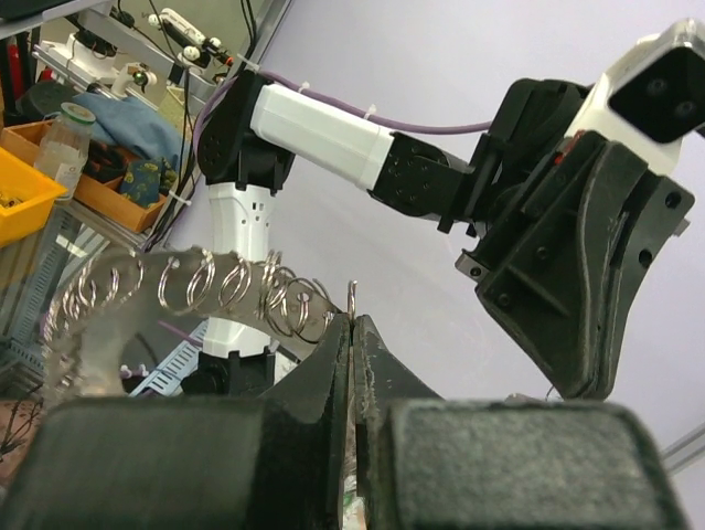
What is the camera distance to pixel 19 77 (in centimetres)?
135.1

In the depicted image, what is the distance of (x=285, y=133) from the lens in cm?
42.5

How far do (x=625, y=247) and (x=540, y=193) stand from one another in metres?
0.046

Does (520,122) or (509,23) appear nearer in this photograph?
(520,122)

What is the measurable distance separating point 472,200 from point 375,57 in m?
0.428

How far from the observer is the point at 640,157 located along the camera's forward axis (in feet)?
0.710

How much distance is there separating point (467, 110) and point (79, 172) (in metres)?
0.633

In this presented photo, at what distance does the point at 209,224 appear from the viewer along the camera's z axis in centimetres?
79.1

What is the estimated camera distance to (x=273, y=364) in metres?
0.517

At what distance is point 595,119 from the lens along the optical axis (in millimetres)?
218

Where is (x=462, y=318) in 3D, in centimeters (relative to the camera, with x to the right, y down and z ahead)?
(19.9, 9.7, 78.0)

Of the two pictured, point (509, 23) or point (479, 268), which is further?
point (509, 23)

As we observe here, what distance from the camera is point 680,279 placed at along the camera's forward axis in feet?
2.263

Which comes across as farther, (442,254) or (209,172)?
(442,254)

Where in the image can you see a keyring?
(351, 296)

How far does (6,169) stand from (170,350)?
360mm

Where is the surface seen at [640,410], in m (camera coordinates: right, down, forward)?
(0.533, 0.269, 0.783)

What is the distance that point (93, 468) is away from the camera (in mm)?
31
